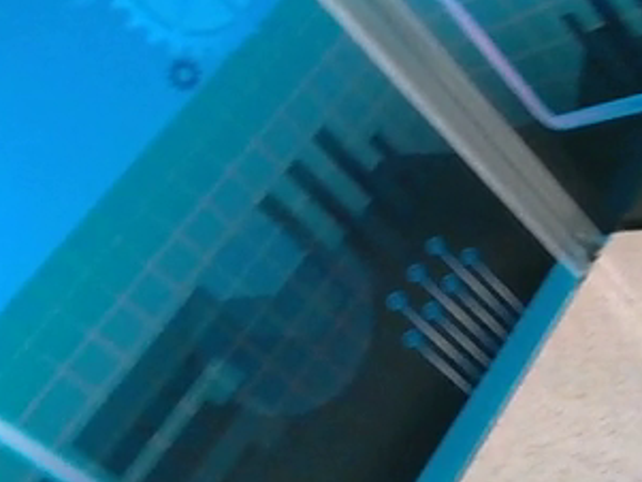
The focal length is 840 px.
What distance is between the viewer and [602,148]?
79.3 cm

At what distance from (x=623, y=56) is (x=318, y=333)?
37.5 centimetres

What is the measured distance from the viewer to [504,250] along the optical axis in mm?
907

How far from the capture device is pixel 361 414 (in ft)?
2.71

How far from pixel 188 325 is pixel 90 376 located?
0.09 metres

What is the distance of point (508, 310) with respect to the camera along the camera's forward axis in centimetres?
90.7

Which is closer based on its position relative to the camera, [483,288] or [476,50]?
[476,50]

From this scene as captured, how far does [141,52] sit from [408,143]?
274mm

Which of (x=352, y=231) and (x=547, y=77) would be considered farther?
(x=352, y=231)

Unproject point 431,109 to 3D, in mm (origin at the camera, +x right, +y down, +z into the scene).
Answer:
(116, -135, 865)

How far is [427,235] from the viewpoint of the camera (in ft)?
2.84

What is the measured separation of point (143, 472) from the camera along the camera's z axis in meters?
0.73

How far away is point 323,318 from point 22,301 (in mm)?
267

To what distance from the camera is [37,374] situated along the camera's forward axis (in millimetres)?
707

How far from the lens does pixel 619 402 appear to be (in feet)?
2.25

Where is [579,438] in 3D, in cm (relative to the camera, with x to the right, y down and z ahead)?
(22.3, 17.1, 69.4)

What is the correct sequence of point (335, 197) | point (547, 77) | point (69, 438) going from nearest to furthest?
point (69, 438) → point (547, 77) → point (335, 197)

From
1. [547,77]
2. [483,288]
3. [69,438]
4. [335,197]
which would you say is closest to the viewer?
[69,438]

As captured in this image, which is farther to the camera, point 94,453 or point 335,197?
point 335,197

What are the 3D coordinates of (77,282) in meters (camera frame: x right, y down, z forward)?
(-0.200, 0.036, 0.724)

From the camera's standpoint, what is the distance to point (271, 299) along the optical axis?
2.600 ft

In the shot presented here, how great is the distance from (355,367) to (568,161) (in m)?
0.30

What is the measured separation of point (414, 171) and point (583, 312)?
8.84 inches
